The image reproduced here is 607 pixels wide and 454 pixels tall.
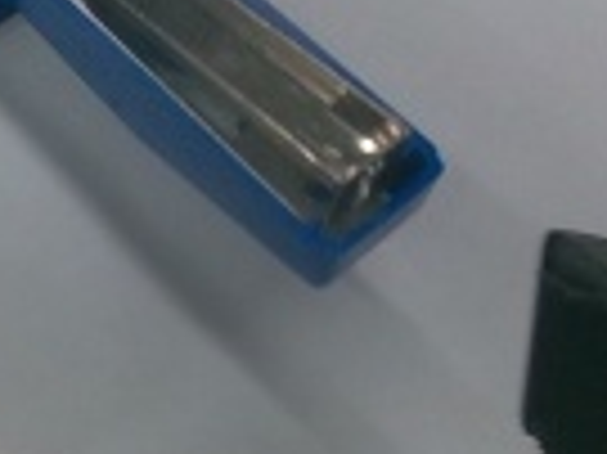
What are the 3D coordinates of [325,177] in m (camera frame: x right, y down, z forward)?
(0.002, -0.006, 0.129)

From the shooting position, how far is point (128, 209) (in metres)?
0.165

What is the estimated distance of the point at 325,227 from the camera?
0.427 ft

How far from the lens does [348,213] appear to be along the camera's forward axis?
131 mm

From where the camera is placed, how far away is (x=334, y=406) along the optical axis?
15.6cm

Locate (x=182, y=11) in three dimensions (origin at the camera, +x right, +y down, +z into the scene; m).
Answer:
(-0.018, -0.032, 0.143)

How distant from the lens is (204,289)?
161mm

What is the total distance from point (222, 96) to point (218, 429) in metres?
0.052

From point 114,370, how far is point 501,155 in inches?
3.19

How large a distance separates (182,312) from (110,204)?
0.91 inches

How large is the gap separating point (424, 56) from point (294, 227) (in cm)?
7.3

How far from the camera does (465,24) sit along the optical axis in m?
0.197

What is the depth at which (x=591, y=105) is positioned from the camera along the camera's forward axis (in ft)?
0.636

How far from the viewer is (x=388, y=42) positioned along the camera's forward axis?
19.2 centimetres

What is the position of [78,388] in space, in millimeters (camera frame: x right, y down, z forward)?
(-35, 25, 150)

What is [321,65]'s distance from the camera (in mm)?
139

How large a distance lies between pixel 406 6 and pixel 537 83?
2.9 cm

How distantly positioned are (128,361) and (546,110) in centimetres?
9.2
